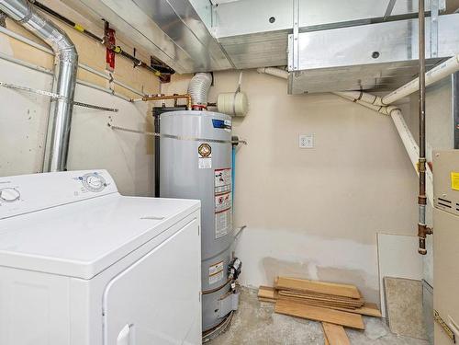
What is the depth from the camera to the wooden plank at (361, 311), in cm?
177.7
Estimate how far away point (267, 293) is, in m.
2.00
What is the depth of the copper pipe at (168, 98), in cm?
176.4
